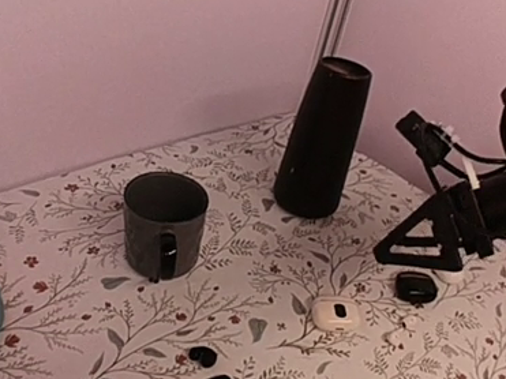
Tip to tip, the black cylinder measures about 8.7 inches.
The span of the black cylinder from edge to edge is 3.3 inches.
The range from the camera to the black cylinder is 24.0 inches.
